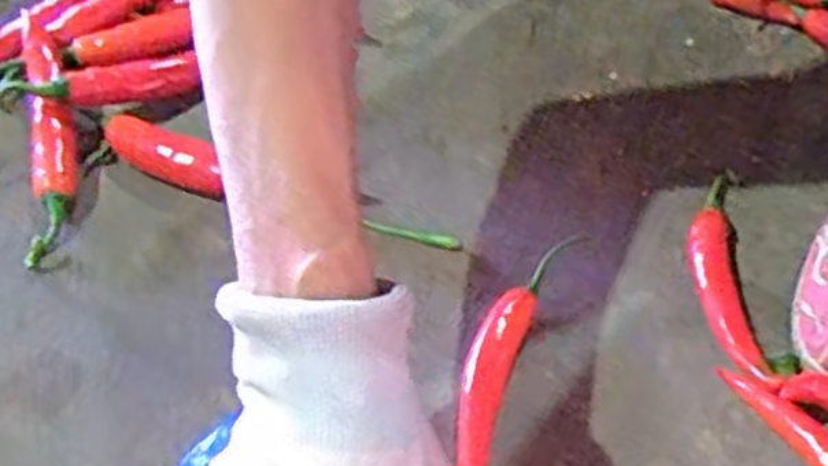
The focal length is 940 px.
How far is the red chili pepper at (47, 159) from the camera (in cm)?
50.6
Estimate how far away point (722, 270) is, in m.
0.43
